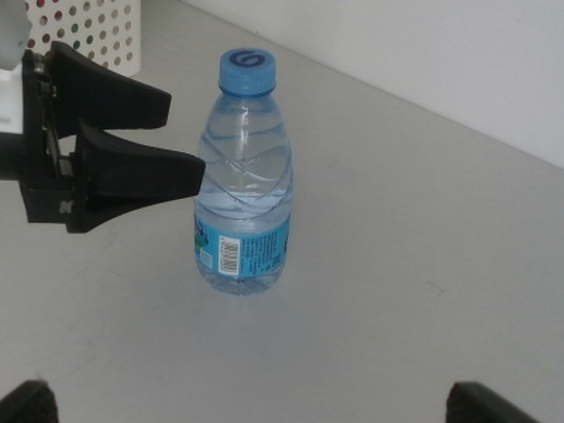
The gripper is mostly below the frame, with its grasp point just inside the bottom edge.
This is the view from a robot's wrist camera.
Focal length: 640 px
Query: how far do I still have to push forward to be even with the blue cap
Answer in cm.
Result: 27.0cm
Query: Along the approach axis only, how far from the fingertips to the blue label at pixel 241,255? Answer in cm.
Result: 29.8cm
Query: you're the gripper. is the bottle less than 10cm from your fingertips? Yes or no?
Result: no
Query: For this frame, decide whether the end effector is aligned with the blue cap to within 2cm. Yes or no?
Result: no
